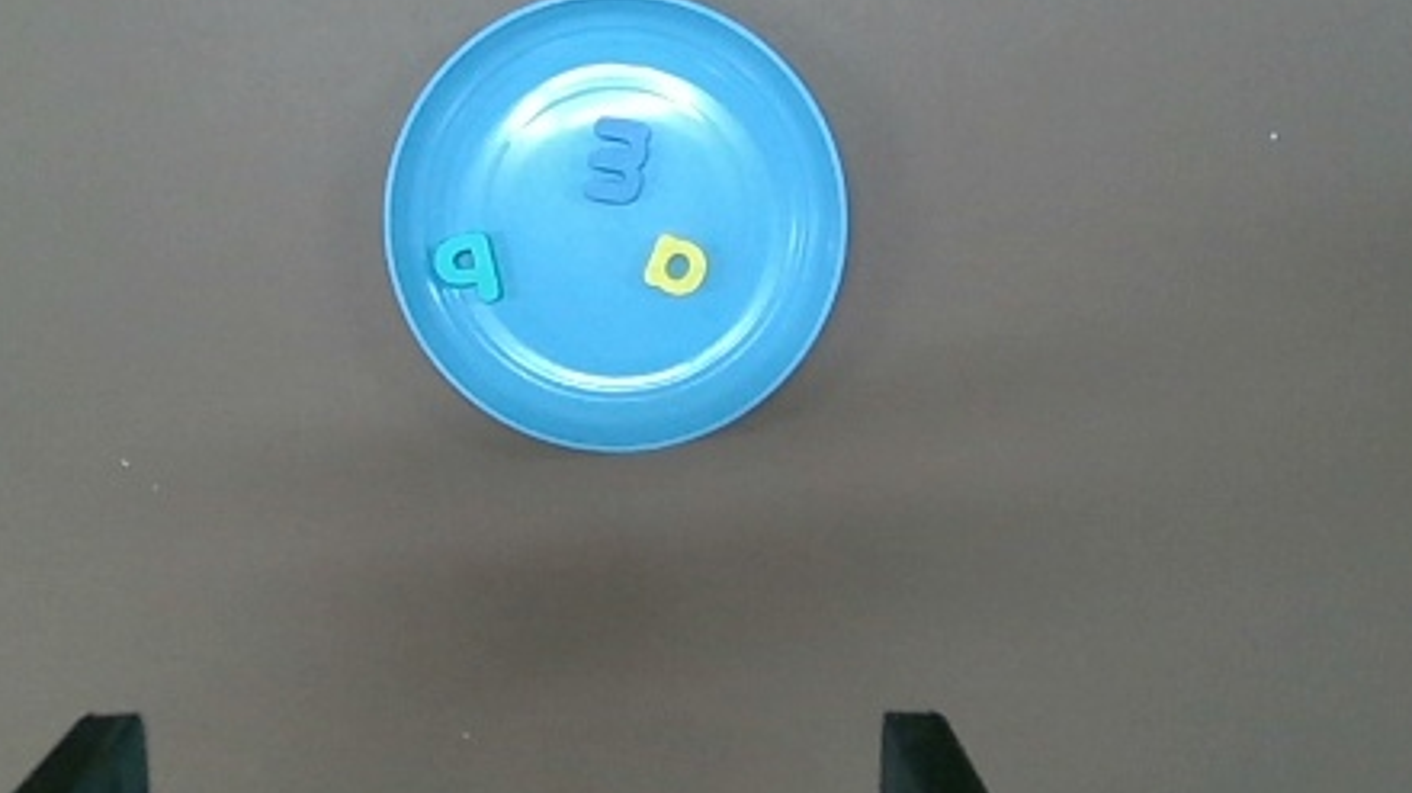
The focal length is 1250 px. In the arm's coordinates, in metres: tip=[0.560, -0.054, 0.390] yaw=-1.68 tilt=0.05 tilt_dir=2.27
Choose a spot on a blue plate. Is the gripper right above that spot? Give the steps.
Blue plate: pixel (620, 239)
Going straight down, the gripper lands at: (607, 300)
Error right in the image ≈ 0.007 m
Error up in the image ≈ 0.027 m
Image right, in the arm's axes = (cos(yaw), sin(yaw)) = (cos(-1.68), sin(-1.68)) = (-0.109, -0.994)
Image up, in the arm's axes = (-sin(yaw), cos(yaw)) = (0.994, -0.109)
Move = error right · image right + error up · image up = 0.007 · (-0.109, -0.994) + 0.027 · (0.994, -0.109) = (0.026, -0.010) m
New position = tip + move = (0.560, -0.054) + (0.026, -0.010) = (0.586, -0.064) m
Distance to move = √(0.026² + (-0.010)²) = 0.028 m
Lined up (within 0.02 m)? 0.028 ≥ 0.02, so no
